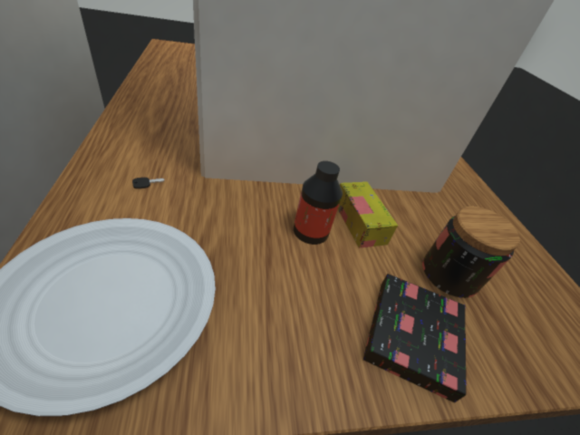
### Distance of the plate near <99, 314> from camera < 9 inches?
No

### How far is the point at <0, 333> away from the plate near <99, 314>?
3.3 inches

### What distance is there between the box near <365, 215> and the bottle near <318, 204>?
3.6 inches

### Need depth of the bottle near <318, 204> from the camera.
16.7 inches

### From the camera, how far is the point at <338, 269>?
17.7 inches

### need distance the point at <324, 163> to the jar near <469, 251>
8.2 inches

